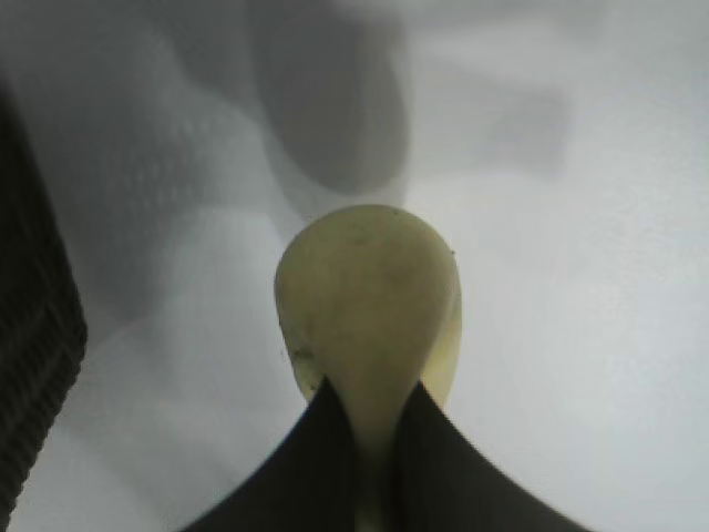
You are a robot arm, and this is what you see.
Operator: Judging by depth only, is pixel (374,403) nearer to the viewer than pixel (143,108)? (yes/no)
Robot: yes
Operator: Compare the depth of pixel (563,242) and pixel (373,432). Which is farther?
Robot: pixel (563,242)
Operator: By what amount is pixel (164,444) deeper than pixel (75,202)? Report lengths in cm.
Robot: 4.6
Operator: How far does pixel (638,111) lie from the point of view of this shot? Report lengths in cm.
Robot: 15.2
Operator: How far from pixel (75,202) is pixel (143,108)? Report lengths in cm.
Robot: 4.6
